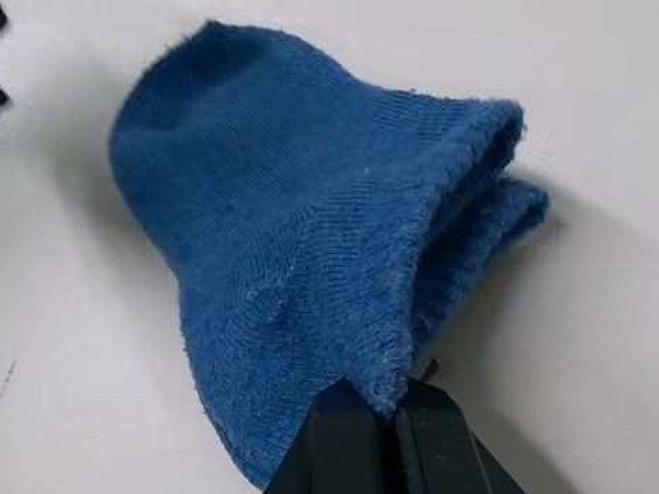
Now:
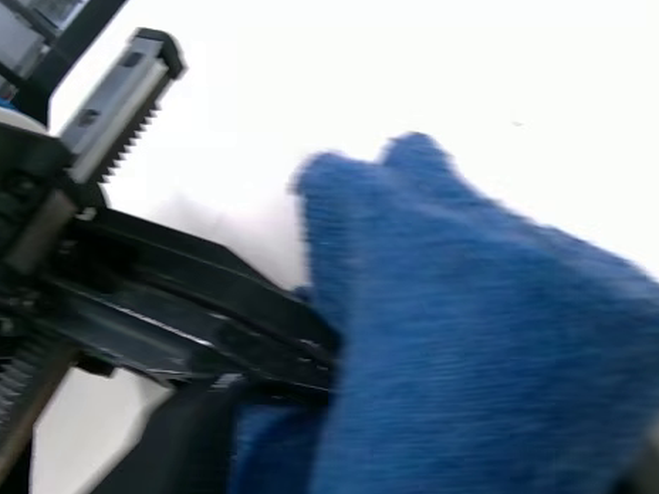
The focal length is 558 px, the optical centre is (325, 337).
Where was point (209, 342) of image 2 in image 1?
moved
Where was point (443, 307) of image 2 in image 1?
moved
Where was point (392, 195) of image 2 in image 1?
moved
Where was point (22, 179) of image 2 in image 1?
out of view
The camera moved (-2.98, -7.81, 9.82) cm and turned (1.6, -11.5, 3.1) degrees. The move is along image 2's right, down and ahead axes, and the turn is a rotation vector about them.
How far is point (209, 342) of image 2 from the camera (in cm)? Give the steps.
Same point in image 1: it moved, so can't triangulate
Depth ≈ 9.9 cm
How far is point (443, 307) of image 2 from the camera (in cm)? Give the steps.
Same point in image 1: it moved, so can't triangulate
Depth ≈ 6.2 cm
